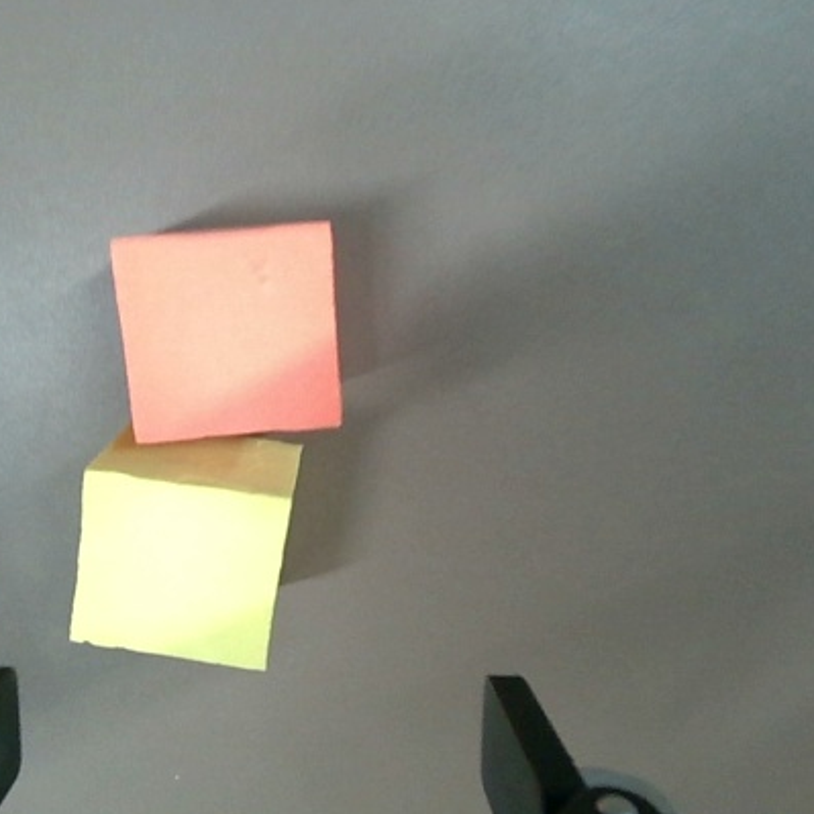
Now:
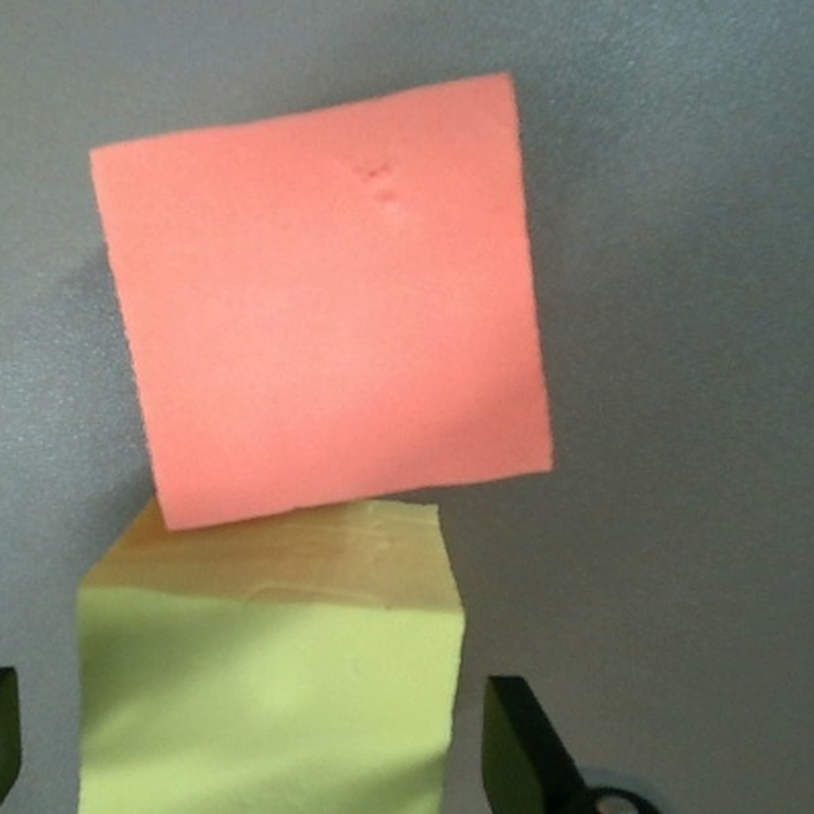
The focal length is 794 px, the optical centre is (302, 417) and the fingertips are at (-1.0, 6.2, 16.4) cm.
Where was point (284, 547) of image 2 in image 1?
[202, 459]
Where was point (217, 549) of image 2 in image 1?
[164, 457]
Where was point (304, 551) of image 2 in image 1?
[213, 462]
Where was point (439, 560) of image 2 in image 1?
[290, 473]
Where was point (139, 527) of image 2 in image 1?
[120, 441]
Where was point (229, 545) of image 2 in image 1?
[171, 455]
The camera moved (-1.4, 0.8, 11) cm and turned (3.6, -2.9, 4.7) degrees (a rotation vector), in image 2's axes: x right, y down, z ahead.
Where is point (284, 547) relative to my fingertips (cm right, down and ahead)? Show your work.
Same point in image 1: (202, 459)
Lens distortion: small
Without the rotation = (202, 459) rotated by (-3.6, 2.9, -4.7) degrees = (248, 515)
Parallax in x = 248 - 284 = -36 px
Pixels from centre = 248 - 302 = -54 px
Depth = (focal length * move right - pixels from centre * move ahead) / parallax = (794 * (-1.4) - (-54) * 11) / (-36) = (-1111.6 - (-594)) / (-36) = -517.6 / (-36) = 14.4 cm
Right of the camera = (x - centre x) * depth / focal length = (284 - 302) * 14.4 / 794 = -0.3 cm
Down from the camera = (y - centre y) * depth / focal length = (547 - 417) * 14.4 / 794 = 2.4 cm
From the fingertips = (right, down, depth) - fingertips = (-0.3, 2.4, 14.4) - (-1.0, 6.2, 16.4) = (0.7, -3.8, -2.0) cm
If I closed now, would that point be between the fingertips? no
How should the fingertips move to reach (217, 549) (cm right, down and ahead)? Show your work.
Same point in image 1: (164, 457)
Lens distortion: small
Without the rotation = (164, 457) rotated by (-3.6, 2.9, -4.7) degrees = (210, 516)
Parallax in y = 516 - 549 = -33 px
Pixels from centre = 516 - 417 = 99 px
Depth = (focal length * move down - pixels from centre * move ahead) / parallax = (794 * 0.8 - 99 * 11) / (-33) = (635.2 - 1089) / (-33) = -453.8 / (-33) = 13.8 cm
Right of the camera = (x - centre x) * depth / focal length = (217 - 302) * 13.8 / 794 = -1.5 cm
Down from the camera = (y - centre y) * depth / focal length = (549 - 417) * 13.8 / 794 = 2.3 cm
From the fingertips = (right, down, depth) - fingertips = (-1.5, 2.3, 13.8) - (-1.0, 6.2, 16.4) = (-0.5, -3.9, -2.6) cm
If I closed now, would that point be between the fingertips? no
